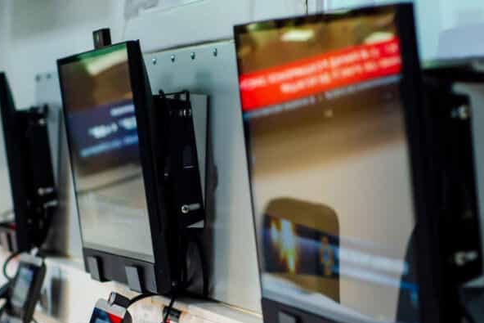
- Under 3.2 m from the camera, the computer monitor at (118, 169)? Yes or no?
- yes
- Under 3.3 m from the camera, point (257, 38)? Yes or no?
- yes
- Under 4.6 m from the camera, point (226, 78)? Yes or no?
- yes
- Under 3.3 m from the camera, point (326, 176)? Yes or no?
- yes
